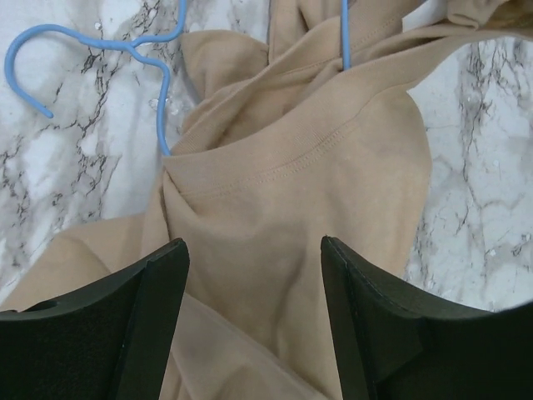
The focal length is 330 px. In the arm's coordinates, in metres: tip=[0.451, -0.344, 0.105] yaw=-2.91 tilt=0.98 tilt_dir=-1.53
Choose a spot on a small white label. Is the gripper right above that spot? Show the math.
Small white label: at (426, 12)
Where the gripper would land: (248, 244)
Error right in the image ≈ 0.094 m
Error up in the image ≈ 0.124 m
Image right, in the arm's axes = (cos(yaw), sin(yaw)) = (cos(-2.91), sin(-2.91)) = (-0.973, -0.230)
Image up, in the arm's axes = (-sin(yaw), cos(yaw)) = (0.230, -0.973)
Move = error right · image right + error up · image up = 0.094 · (-0.973, -0.230) + 0.124 · (0.230, -0.973) = (-0.063, -0.142) m
Target = tip + move = (0.451, -0.344) + (-0.063, -0.142) = (0.388, -0.486) m
Distance to move = √((-0.063)² + (-0.142)²) = 0.155 m
Lined up (within 0.02 m)? 0.155 ≥ 0.02, so no
